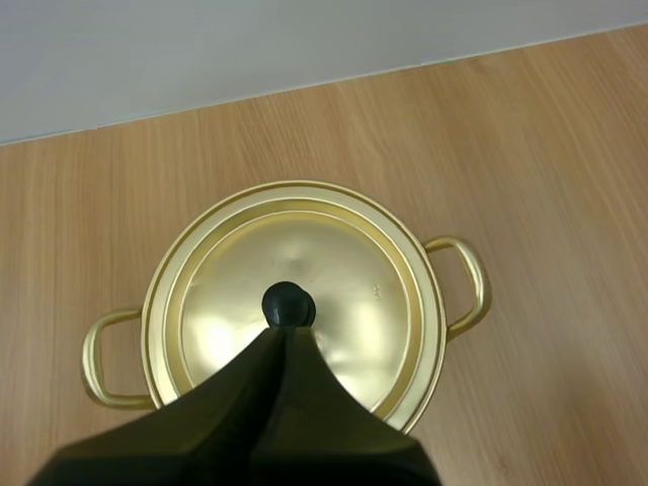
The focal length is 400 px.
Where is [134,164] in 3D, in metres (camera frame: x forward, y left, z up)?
(0.336, 0.169, 0.067)

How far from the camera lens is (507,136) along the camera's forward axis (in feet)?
1.102

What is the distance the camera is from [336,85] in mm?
358

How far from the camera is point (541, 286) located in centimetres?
29.2

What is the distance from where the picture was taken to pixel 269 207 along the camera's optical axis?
0.246 meters

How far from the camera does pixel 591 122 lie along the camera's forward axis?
33.9 cm

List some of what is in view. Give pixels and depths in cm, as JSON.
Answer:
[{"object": "black knob", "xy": [289, 305], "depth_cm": 19.7}]

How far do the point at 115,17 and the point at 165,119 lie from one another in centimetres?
10.2

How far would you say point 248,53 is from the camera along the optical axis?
1.011ft

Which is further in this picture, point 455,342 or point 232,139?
point 232,139

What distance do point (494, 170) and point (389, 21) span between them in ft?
0.480

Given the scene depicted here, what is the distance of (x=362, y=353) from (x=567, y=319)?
168 millimetres

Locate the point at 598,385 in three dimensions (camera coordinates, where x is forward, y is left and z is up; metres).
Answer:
(0.267, -0.183, -0.098)

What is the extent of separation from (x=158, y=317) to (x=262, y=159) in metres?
0.164

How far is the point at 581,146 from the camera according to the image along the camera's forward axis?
0.331 m

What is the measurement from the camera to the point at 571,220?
30.9cm

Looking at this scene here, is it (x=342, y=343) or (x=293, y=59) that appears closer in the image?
(x=342, y=343)
